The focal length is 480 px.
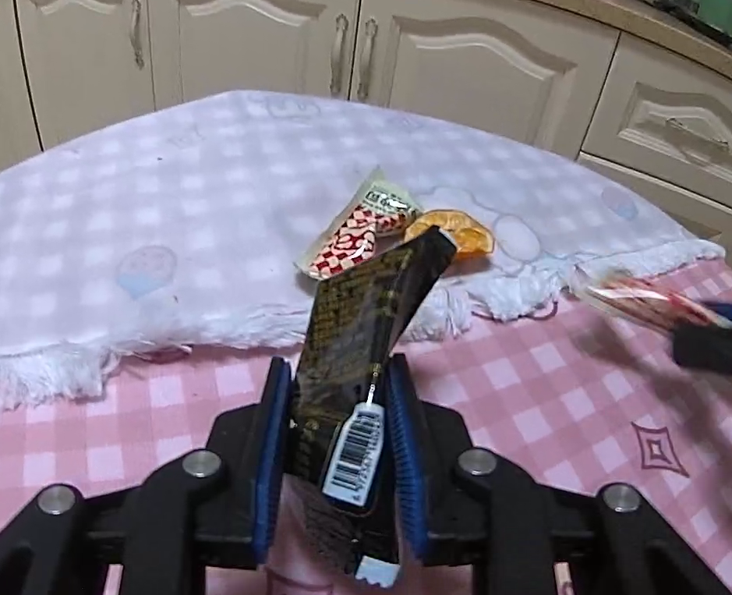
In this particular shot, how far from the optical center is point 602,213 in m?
0.266

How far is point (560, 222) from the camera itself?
0.829 ft

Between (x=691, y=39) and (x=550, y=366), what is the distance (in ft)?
2.282

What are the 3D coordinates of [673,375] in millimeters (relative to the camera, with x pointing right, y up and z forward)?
(142, -39, 187)

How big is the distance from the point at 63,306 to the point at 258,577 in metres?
0.129

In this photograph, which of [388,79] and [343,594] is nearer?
[343,594]

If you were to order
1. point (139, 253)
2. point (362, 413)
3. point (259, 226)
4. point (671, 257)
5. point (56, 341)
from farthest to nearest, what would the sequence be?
point (671, 257) → point (259, 226) → point (139, 253) → point (56, 341) → point (362, 413)

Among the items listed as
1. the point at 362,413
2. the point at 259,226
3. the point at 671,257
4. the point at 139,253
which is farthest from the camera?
the point at 671,257

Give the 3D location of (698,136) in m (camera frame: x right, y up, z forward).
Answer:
(0.574, 0.255, 0.640)

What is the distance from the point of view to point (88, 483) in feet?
0.410

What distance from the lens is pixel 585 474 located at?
0.499ft

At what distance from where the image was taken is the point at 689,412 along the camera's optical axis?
0.568 feet

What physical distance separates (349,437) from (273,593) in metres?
0.061

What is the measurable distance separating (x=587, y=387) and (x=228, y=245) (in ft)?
0.538

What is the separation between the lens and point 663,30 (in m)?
0.542

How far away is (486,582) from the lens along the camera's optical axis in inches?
2.20

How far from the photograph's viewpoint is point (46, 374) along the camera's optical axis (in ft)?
0.476

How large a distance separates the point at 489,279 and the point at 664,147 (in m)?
0.695

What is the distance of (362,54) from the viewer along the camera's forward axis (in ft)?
2.299

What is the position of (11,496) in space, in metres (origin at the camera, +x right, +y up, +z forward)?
(-0.111, -0.068, 0.113)

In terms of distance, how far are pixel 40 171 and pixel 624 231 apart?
34.8 centimetres

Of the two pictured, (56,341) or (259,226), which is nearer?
(56,341)

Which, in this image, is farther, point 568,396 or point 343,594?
point 568,396
